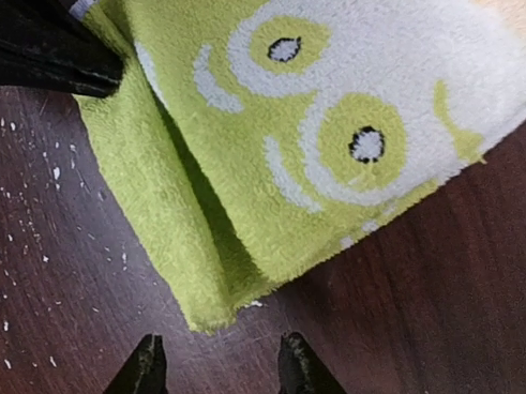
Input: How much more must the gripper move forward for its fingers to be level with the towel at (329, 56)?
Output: 3.8cm
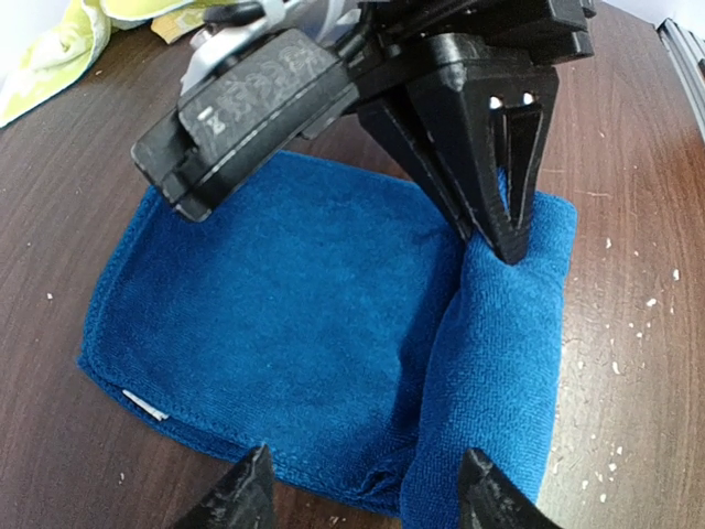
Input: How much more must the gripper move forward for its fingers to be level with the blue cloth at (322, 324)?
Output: 6.4cm
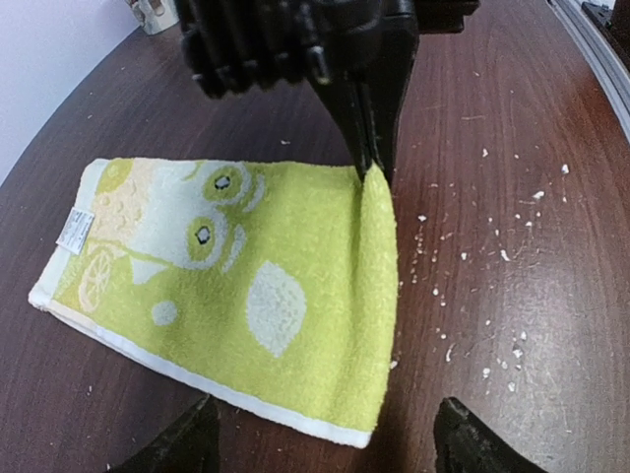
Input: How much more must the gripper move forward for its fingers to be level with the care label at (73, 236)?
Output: 11.7cm
